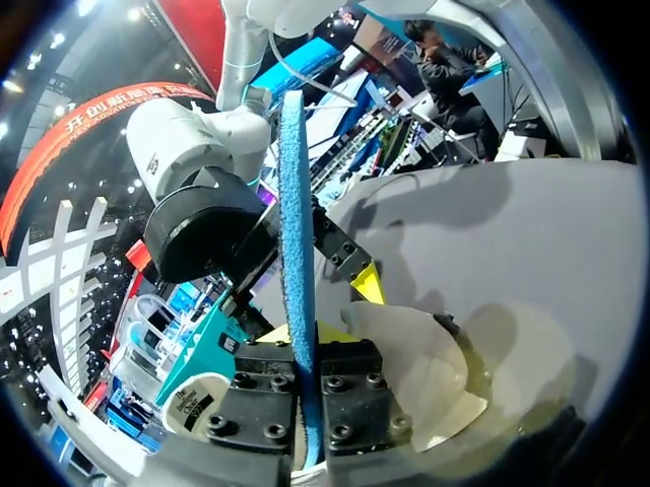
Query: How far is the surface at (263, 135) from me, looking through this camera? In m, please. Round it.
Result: 0.27
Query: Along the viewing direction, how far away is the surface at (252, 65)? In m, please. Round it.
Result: 0.34
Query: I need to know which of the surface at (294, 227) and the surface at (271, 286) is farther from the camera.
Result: surface at (271, 286)
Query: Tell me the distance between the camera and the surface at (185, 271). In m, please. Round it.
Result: 0.12
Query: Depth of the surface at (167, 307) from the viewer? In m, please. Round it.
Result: 4.60
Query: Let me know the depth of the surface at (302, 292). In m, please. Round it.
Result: 0.07
